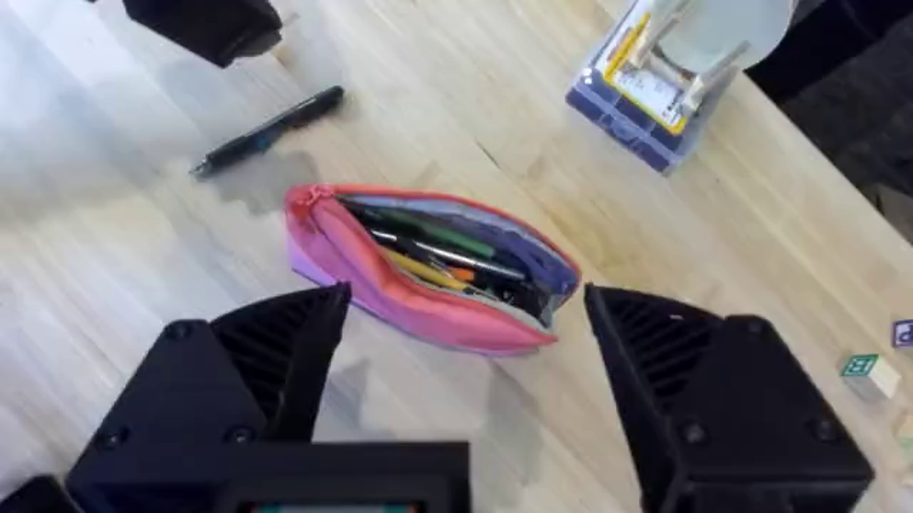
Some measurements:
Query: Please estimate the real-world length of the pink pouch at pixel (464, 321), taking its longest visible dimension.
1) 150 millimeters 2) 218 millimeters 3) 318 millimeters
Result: 2
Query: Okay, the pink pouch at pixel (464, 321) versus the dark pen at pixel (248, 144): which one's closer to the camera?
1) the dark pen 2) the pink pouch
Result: 2
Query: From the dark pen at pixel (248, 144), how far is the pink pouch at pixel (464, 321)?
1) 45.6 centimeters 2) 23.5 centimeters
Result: 2
